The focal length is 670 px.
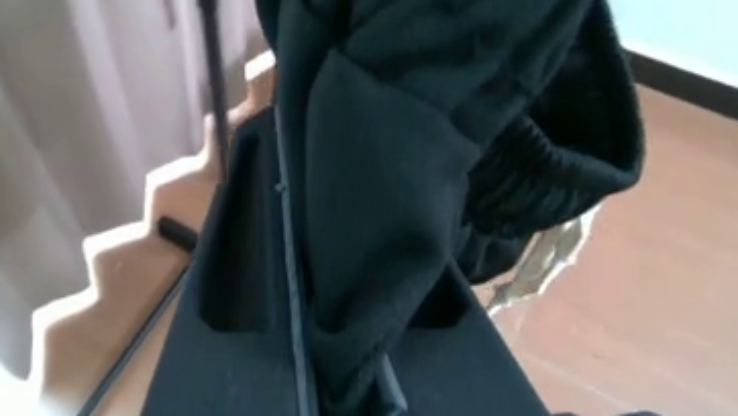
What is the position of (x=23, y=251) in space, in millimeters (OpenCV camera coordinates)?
(-556, 73, 999)

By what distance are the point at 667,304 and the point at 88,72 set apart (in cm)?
120.2

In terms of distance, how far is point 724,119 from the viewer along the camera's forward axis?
69.13 inches

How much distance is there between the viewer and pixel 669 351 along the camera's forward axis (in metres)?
1.40

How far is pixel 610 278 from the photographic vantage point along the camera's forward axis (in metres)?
1.48

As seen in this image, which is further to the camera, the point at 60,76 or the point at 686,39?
the point at 686,39

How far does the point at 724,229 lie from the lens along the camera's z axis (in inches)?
62.04

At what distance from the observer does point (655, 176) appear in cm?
163.8

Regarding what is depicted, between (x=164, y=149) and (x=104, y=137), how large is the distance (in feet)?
0.61

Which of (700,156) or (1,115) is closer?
(1,115)

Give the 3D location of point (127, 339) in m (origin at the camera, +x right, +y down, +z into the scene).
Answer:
(-0.488, 0.267, 1.298)

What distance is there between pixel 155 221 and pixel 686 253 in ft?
3.71

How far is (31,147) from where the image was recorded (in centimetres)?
91.9

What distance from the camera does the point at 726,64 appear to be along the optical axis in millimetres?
1712

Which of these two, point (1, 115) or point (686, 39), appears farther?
point (686, 39)

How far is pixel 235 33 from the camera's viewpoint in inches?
48.79

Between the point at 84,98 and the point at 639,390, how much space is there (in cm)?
112.7

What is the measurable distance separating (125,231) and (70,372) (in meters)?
0.29

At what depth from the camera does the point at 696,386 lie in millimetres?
1362

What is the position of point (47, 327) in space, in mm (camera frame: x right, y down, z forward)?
(-600, 226, 1176)

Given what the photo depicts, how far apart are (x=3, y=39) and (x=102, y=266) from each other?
0.61 metres
